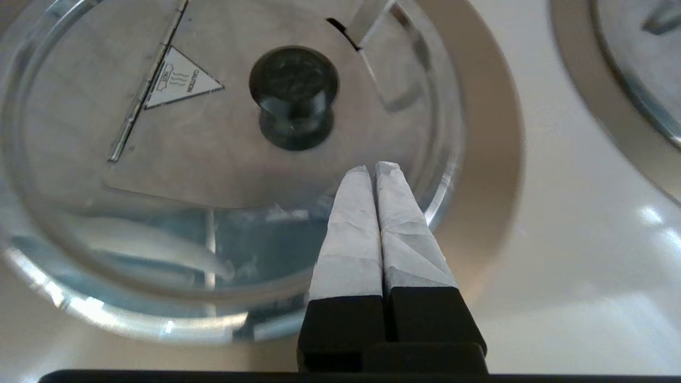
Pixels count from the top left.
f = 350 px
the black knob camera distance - 0.18 m
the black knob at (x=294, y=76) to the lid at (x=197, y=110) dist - 0.06 m
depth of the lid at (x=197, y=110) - 0.19 m
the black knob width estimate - 0.04 m
